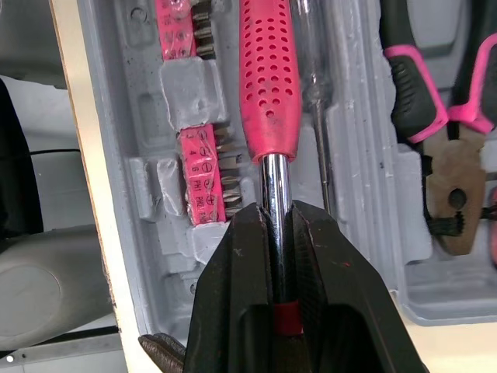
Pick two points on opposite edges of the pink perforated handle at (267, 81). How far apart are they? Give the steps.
Actual span ≈ 2.1 cm
Opposite edges: (240, 81), (298, 81)
Apparent span = 298 - 240 = 58 px
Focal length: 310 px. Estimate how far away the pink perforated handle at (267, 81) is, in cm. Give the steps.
Distance = focal length · actual span / apparent span = 310 · 2.1 / 58 = 11.2 cm
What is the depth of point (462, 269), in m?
0.147
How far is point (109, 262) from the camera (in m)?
0.171
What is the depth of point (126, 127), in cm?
15.1
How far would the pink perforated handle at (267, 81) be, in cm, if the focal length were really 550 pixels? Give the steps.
Distance = focal length · actual span / apparent span = 550 · 2.1 / 58 = 19.9 cm
